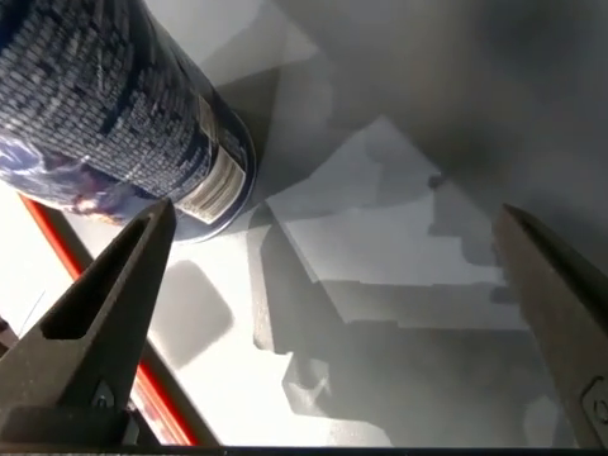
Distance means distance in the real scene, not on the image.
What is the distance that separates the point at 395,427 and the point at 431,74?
0.509 ft

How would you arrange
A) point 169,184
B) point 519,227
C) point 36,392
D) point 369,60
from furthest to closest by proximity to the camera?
point 369,60
point 169,184
point 519,227
point 36,392

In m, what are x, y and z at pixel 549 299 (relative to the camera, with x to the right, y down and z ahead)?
(0.057, 0.017, 0.095)

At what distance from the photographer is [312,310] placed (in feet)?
0.585

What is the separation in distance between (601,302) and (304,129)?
0.459ft

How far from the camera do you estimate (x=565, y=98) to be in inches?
7.09

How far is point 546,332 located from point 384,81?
5.35 inches

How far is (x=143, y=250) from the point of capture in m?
0.100

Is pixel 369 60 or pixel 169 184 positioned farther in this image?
pixel 369 60

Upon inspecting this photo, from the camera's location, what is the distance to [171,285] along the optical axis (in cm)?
19.0

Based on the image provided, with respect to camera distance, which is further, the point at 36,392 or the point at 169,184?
the point at 169,184

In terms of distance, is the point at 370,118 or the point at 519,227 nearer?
the point at 519,227

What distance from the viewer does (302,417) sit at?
171 mm

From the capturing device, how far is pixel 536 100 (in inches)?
7.15

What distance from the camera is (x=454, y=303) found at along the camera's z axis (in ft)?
0.561

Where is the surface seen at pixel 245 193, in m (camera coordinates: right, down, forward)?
(-0.026, -0.015, 0.185)

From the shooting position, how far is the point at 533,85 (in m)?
0.183

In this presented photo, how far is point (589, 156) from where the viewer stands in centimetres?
17.4

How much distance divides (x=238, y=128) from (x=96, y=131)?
3.34 inches

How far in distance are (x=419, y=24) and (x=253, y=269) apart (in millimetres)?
140

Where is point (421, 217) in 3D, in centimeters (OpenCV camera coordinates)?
(5.1, -0.5, 17.9)

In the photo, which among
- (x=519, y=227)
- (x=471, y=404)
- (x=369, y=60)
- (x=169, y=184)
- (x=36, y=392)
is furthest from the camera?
(x=369, y=60)
